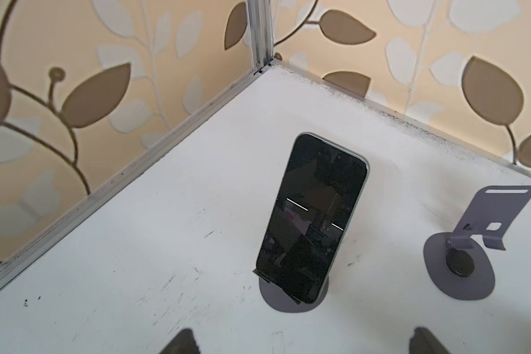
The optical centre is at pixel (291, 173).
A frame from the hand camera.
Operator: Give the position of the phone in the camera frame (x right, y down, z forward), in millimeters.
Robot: 18, 2, 265
